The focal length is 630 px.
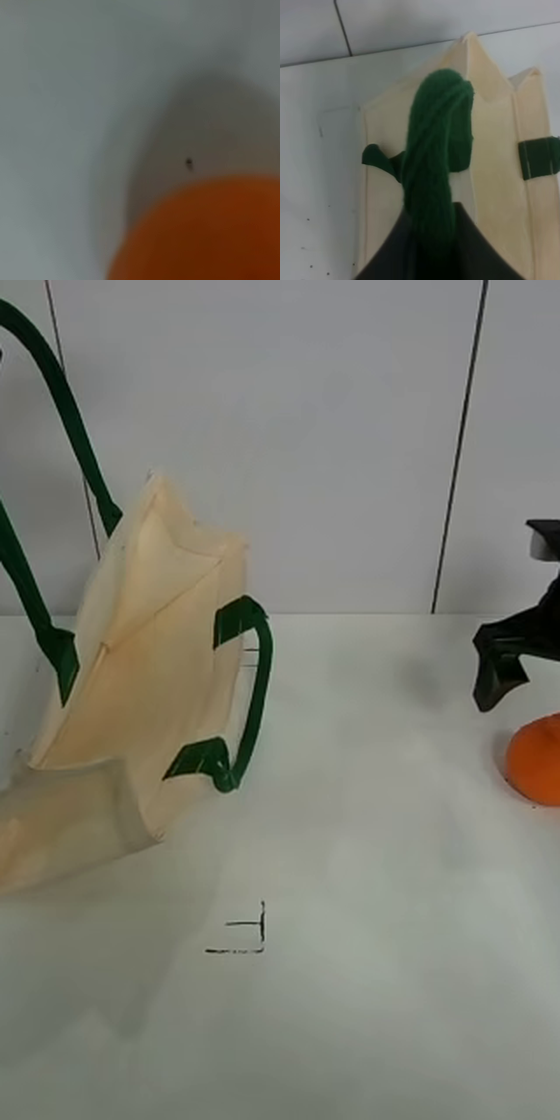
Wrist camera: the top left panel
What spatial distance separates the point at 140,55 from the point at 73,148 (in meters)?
0.04

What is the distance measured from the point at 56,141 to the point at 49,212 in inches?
0.98

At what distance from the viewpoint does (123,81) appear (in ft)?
0.69

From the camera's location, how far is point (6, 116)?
21.4 cm

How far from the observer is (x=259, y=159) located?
0.703 feet

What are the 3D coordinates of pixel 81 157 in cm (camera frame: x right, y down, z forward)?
(-2.0, 0.6, 21.5)

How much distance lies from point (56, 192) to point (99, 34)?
56 millimetres

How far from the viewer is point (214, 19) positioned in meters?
0.21

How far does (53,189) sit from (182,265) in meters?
0.06

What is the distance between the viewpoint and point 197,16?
0.21 metres

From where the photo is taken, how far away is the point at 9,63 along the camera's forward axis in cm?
21.2

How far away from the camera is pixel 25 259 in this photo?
0.22 metres

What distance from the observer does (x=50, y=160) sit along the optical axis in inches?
8.47

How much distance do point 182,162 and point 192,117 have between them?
0.02 meters

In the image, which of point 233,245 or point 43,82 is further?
point 43,82

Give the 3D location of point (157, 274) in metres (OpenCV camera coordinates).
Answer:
(0.005, 0.039, 0.182)

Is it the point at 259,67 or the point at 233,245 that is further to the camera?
the point at 259,67

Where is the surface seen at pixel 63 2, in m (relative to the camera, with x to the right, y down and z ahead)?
(-0.026, -0.046, 0.210)

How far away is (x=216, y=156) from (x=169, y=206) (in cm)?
3.6

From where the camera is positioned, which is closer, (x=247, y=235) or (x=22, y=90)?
(x=247, y=235)

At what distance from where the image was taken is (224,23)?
0.686ft
